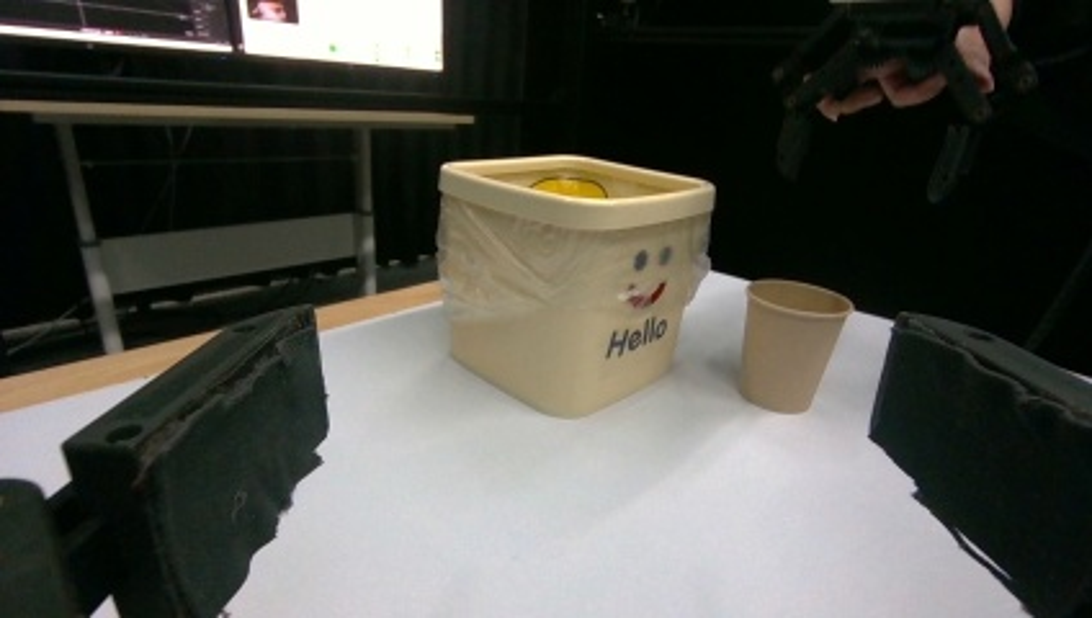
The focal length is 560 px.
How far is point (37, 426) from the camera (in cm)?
32.5
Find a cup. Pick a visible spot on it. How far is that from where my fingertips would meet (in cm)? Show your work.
Where the fingertips would meet: at (593, 346), depth: about 11.4 cm
Cup: at (794, 343), depth: about 37.7 cm
Ahead = object depth - fingertip depth = 37.7 - 11.4 = 26.3 cm
Right of the fingertips: about 15.8 cm
Down from the fingertips: about 1.6 cm
Straight-line distance = sqrt(ahead^2 + right^2 + down^2) = sqrt(26.3^2 + 15.8^2 + 1.6^2) = 30.7 cm
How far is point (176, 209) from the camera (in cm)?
175.1
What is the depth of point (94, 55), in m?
1.11
